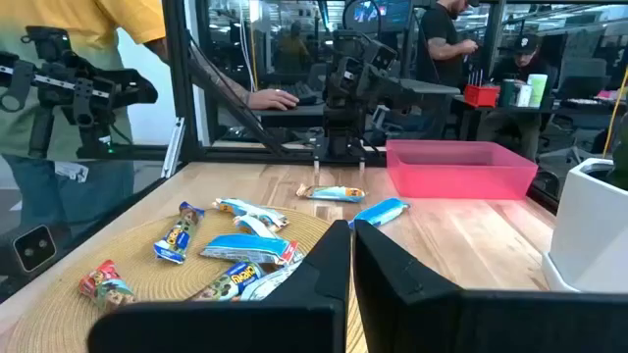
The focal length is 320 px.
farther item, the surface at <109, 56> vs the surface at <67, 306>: surface at <109, 56>
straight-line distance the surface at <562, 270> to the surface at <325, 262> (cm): 39
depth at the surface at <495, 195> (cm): 59
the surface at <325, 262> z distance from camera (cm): 7
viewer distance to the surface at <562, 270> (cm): 34
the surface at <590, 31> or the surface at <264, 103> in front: surface at <264, 103>
